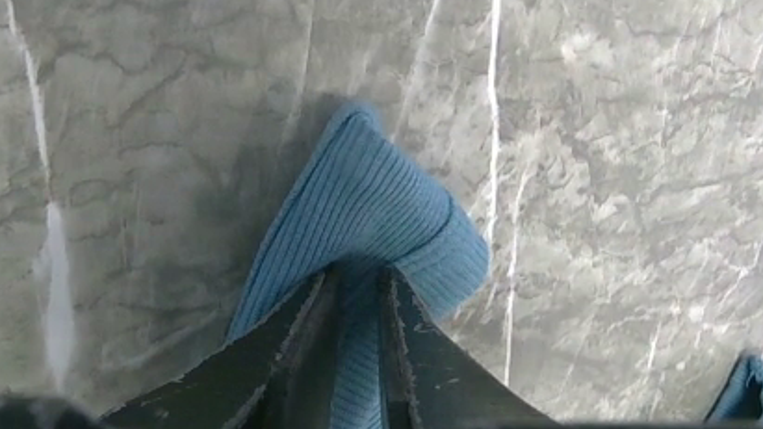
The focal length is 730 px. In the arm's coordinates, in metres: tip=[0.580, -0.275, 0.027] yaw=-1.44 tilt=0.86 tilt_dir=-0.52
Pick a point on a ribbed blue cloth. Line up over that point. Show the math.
Ribbed blue cloth: at (362, 210)
Spot straight below the gripper: (347, 278)
Offset right in the image ~ 0.002 m
Offset up in the image ~ 0.015 m
Image right, in the arm's axes = (cos(yaw), sin(yaw)) = (cos(-1.44), sin(-1.44)) = (0.130, -0.991)
Image up, in the arm's axes = (-sin(yaw), cos(yaw)) = (0.991, 0.130)
Move = offset right * image right + offset up * image up = 0.002 * (0.130, -0.991) + 0.015 * (0.991, 0.130) = (0.015, 0.000) m
Goal = tip + move = (0.580, -0.275) + (0.015, 0.000) = (0.595, -0.275) m
Length of the move = sqrt(0.015**2 + 0.000**2) = 0.015 m
Already lined up (within 0.02 m)? 0.015 < 0.02, so yes
